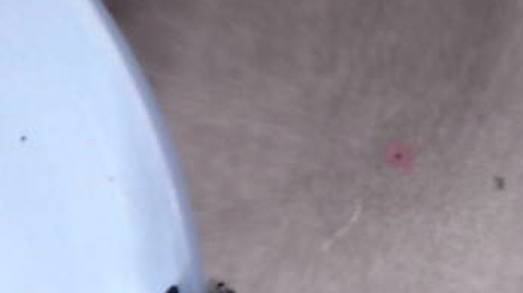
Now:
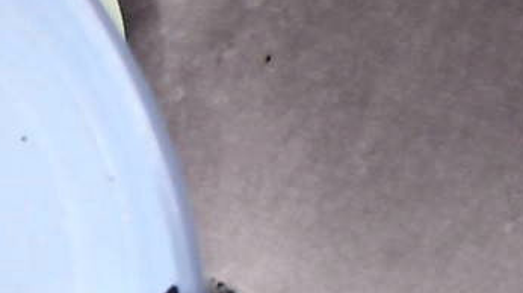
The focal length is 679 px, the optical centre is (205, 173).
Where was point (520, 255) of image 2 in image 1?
[344, 276]
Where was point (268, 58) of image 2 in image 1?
hidden
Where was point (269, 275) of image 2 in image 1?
out of view
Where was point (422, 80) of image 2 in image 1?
[209, 88]
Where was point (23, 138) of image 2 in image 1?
moved
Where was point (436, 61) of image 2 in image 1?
[220, 63]
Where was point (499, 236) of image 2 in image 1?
[318, 257]
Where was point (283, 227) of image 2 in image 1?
hidden
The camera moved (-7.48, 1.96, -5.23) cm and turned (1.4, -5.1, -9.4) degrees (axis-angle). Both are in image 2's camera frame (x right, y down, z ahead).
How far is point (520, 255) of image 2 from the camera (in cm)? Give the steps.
In image 1: (344, 276)
Lens distortion: small
Without the rotation = (344, 276) rotated by (-1.4, 5.1, 9.4) degrees = (388, 322)
Shift in x = 388 − 520 = -132 px
Pixels from centre = 388 − 205 = 183 px
Depth = (focal length × move right − pixels from centre × move ahead) / shift = (679 × (-7.48) − 183 × (-5.23)) / (-132) = (-5078.92 − (-957.09)) / (-132) = -4121.83 / (-132) = 31.2 cm
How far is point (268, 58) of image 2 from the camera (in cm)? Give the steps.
In image 1: hidden, so can't triangulate
Depth ≈ 36.7 cm
